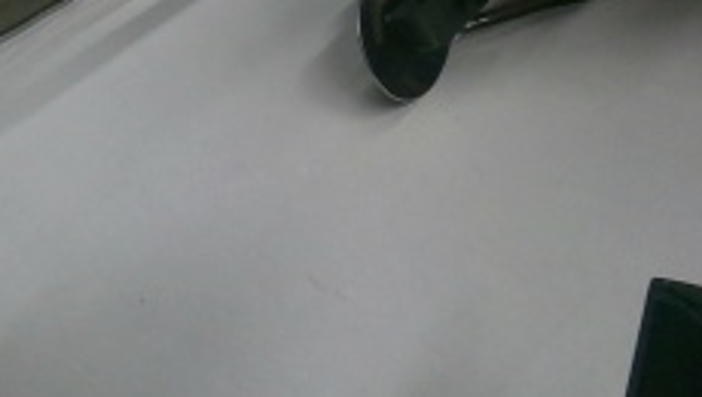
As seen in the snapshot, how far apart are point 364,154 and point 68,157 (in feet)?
0.274

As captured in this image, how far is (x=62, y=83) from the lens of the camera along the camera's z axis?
0.191m

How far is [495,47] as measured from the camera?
246 mm

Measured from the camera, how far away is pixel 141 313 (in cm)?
14.6

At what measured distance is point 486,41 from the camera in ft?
0.813

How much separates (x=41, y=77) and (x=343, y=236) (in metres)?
0.104

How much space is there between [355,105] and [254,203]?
0.174ft

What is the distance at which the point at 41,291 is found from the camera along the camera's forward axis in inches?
5.66

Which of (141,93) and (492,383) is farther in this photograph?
(141,93)

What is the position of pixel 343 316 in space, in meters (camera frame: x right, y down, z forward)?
(-0.002, 0.028, 0.157)

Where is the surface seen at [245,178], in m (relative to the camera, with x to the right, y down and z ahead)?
(-0.029, -0.005, 0.181)

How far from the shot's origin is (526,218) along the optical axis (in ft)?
0.629

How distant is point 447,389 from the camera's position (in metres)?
0.150

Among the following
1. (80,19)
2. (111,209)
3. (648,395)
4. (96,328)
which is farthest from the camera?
(80,19)

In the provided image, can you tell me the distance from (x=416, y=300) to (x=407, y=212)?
29mm

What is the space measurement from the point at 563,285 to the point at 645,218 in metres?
0.040

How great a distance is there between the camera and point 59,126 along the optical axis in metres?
0.180

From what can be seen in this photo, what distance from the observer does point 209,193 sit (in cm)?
17.4

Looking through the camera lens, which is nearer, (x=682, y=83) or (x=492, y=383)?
(x=492, y=383)

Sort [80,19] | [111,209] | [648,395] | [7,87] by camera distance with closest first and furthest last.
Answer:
[648,395] → [111,209] → [7,87] → [80,19]

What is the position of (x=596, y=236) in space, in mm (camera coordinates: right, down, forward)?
(66, 11, 192)

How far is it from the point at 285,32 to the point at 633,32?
0.432 ft

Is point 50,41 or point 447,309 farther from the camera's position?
point 50,41
